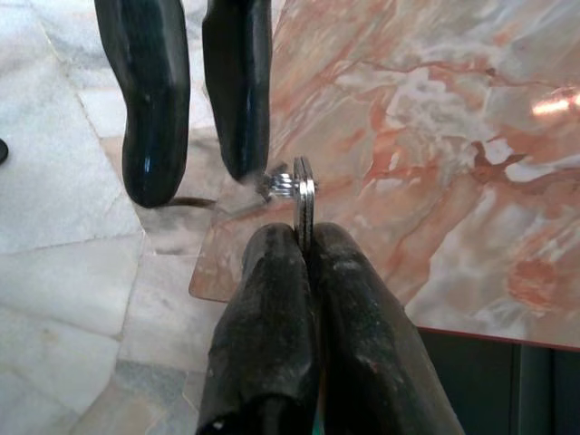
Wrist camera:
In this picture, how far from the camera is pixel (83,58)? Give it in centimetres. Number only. 84.6
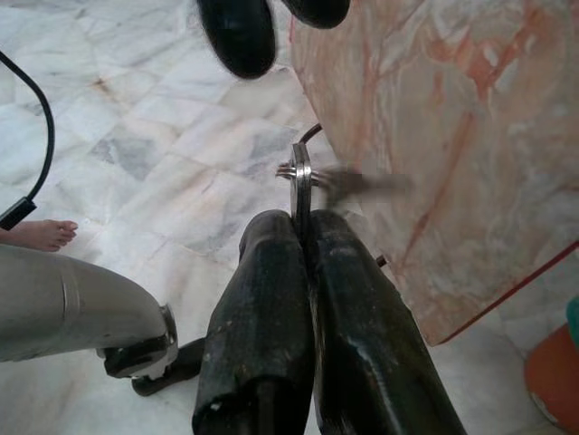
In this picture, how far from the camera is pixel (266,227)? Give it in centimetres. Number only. 8.5
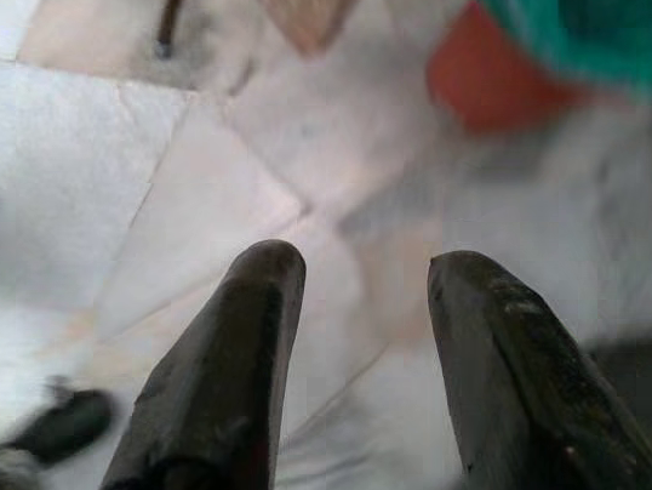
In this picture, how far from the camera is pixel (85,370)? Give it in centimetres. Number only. 63.5
